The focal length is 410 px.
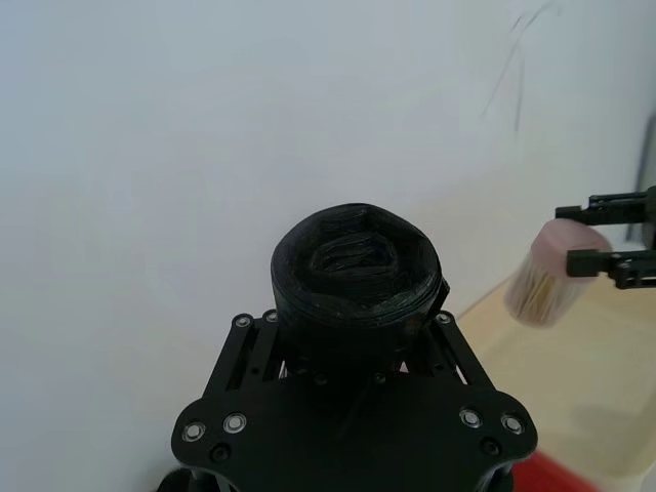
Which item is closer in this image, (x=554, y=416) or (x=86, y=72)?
(x=86, y=72)

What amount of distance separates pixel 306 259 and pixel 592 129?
0.750 meters

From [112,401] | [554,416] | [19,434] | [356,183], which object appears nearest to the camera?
[19,434]

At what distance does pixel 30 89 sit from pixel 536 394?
61.1 centimetres

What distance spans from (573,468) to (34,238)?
1.813 feet

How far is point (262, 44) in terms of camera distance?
0.302m

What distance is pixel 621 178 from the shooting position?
0.842m

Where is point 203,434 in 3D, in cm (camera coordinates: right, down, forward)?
(-3.1, 4.7, 10.0)

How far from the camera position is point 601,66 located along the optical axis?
25.07 inches

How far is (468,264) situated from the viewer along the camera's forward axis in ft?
1.829

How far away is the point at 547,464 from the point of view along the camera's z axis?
0.379 m

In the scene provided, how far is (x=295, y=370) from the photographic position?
5.47 inches

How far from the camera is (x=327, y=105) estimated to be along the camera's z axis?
1.158 ft

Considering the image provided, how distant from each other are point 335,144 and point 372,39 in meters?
0.099

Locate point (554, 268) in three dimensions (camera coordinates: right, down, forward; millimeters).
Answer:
(161, 15, 284)

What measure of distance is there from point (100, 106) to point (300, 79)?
0.499ft

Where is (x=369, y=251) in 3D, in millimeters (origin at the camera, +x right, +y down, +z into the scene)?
(14, 1, 129)

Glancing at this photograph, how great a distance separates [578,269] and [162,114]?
29.8 centimetres

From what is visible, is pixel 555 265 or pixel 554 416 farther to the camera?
pixel 554 416

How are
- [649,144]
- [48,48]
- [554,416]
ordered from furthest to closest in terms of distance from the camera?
[649,144]
[554,416]
[48,48]

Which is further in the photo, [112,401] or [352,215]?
[112,401]

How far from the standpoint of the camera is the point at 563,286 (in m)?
0.287

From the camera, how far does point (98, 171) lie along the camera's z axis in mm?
258
